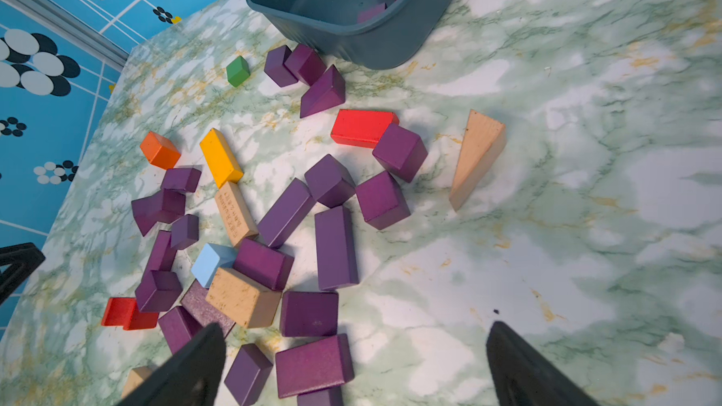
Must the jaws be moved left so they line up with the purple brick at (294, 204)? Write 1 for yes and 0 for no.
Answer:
1
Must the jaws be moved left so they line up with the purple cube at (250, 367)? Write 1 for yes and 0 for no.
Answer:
1
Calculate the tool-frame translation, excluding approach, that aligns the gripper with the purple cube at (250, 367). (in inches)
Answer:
3 in left / 5 in down.
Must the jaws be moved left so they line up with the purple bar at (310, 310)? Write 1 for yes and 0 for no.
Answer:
1
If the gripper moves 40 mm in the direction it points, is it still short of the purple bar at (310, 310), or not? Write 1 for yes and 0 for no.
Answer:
1
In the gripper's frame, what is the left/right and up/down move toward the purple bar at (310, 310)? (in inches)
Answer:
1 in left / 3 in down.
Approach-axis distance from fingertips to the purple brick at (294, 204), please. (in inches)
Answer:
6 in.
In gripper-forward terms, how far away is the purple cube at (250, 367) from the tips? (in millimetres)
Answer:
68 mm.
